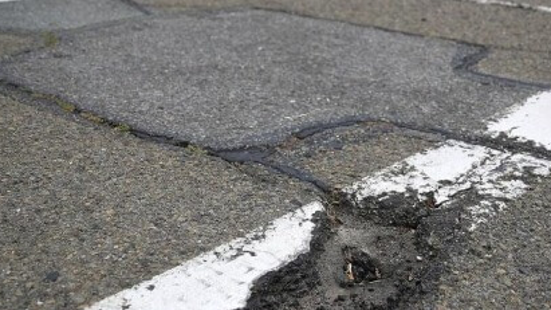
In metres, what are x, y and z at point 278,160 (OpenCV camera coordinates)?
(0.01, 0.02, 2.30)

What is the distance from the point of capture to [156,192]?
208 centimetres

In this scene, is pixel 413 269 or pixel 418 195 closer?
pixel 413 269

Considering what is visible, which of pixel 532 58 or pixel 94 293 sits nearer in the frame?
pixel 94 293

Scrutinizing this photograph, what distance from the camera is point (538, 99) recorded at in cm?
286

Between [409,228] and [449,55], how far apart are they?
198 cm

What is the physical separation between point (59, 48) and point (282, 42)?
1357mm

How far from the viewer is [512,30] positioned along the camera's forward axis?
4190mm

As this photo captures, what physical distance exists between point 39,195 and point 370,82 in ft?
5.79

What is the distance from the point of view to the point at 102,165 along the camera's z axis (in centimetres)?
225

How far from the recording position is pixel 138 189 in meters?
2.10

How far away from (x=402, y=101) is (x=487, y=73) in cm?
72

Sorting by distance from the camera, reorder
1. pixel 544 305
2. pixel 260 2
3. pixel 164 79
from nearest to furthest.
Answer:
pixel 544 305 → pixel 164 79 → pixel 260 2

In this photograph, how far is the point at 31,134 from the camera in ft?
8.18

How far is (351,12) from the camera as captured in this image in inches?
183

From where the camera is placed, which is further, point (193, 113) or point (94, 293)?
point (193, 113)

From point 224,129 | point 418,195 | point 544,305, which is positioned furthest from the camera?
point 224,129

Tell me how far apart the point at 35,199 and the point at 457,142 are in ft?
5.28

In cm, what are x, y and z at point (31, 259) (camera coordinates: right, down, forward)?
(-69, 29, 174)

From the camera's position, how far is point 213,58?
350 cm

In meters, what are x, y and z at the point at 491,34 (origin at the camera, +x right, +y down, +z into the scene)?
(1.53, -0.85, 4.06)

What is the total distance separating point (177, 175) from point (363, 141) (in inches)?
30.8

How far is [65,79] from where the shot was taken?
3116 millimetres
